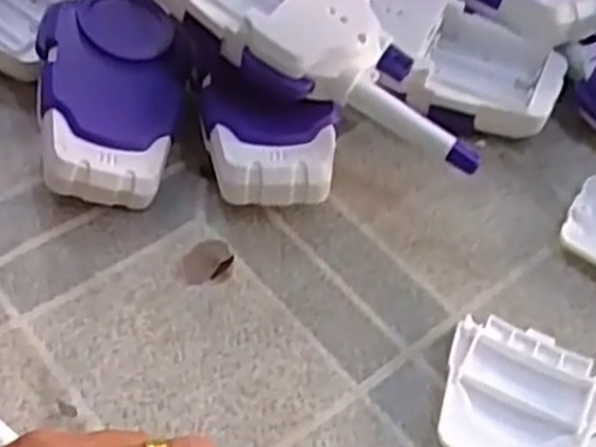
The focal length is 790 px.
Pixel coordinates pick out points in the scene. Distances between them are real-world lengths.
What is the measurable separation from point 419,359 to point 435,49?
0.158m

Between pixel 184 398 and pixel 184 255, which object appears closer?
pixel 184 398

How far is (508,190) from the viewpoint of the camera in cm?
36.7

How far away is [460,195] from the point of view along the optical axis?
0.365 metres

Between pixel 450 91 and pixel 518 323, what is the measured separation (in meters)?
0.112

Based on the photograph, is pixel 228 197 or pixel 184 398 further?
pixel 228 197

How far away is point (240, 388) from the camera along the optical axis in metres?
0.303

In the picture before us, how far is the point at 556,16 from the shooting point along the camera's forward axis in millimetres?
376

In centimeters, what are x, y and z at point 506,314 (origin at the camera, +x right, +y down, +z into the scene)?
(8.6, 3.8, 32.9)

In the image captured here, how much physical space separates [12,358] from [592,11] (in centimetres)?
30.1

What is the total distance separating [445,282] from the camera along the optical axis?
33.7 cm

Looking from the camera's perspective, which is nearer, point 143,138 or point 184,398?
point 184,398

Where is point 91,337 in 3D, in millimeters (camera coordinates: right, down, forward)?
(-82, 45, 312)

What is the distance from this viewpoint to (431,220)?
1.174 feet

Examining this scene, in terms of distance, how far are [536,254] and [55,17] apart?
0.233m

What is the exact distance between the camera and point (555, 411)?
0.300 metres

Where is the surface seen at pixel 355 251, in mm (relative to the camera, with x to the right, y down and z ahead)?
(25, 13, 346)

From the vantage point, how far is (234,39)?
1.068 feet

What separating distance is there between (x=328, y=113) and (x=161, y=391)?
13.5 cm

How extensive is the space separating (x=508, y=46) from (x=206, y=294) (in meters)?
0.191

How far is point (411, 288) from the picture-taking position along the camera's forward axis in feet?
1.097
